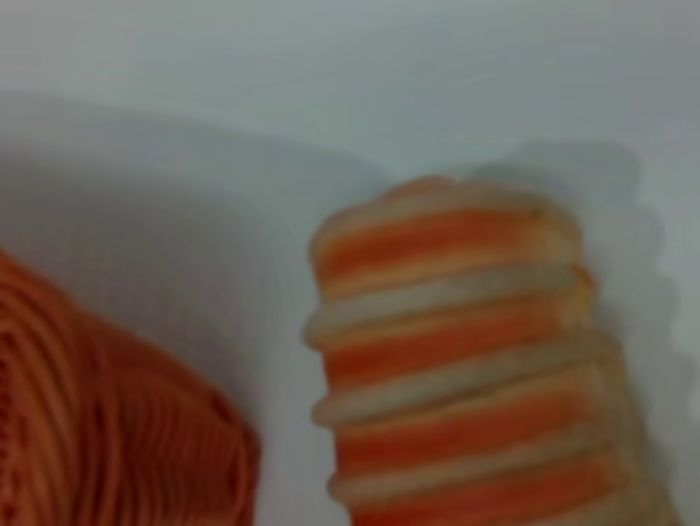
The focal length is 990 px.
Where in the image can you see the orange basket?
(10, 484)

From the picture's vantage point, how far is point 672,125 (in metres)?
0.21

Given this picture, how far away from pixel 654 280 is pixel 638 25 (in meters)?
0.06

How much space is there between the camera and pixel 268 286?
0.914 ft

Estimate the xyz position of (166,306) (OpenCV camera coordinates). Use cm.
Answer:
(-5.6, 1.3, 30.6)

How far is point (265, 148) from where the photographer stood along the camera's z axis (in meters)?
0.29

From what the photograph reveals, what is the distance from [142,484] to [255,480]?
0.213 ft

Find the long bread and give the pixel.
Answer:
(488,449)

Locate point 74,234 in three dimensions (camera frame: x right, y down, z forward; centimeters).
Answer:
(-9.4, -1.0, 34.2)

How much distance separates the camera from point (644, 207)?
0.21 m

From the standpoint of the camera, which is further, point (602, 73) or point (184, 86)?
point (184, 86)

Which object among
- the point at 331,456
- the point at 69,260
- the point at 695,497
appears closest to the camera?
the point at 695,497

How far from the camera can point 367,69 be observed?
0.27 metres

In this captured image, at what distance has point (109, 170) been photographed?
0.33 m

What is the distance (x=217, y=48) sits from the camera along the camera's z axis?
307mm

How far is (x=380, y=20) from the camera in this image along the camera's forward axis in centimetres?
26.5

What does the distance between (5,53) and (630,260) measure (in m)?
0.27

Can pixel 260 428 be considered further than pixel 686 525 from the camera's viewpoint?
Yes

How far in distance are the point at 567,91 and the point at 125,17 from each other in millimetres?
174
